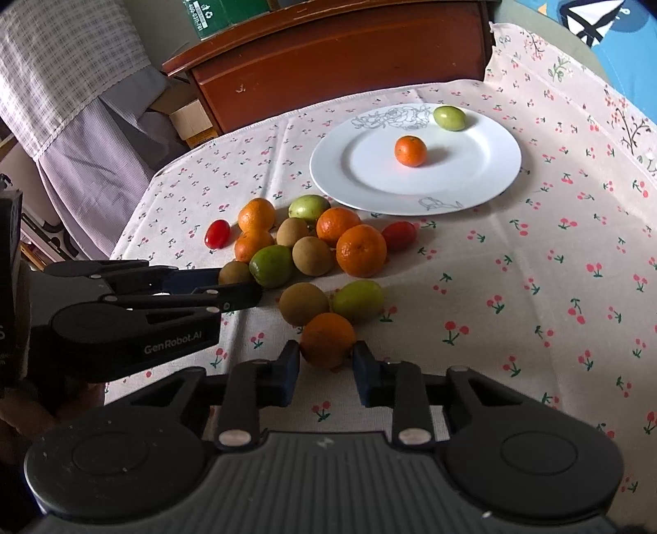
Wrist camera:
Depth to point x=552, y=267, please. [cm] 16.3
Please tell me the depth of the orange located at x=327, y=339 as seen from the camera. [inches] 5.5
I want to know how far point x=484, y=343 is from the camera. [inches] 6.0
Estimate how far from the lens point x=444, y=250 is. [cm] 19.9
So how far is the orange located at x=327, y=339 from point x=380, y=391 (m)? 0.050
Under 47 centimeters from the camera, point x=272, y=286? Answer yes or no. Yes
